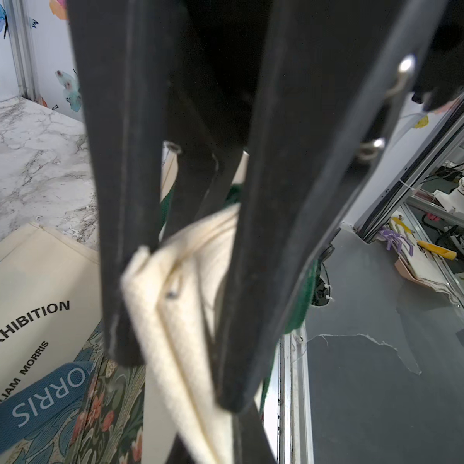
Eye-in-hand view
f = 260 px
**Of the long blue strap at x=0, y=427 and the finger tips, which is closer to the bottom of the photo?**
The long blue strap at x=0, y=427.

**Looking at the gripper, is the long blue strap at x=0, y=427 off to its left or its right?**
Left!

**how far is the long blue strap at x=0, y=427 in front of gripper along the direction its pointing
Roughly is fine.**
Approx. 0.08 metres.

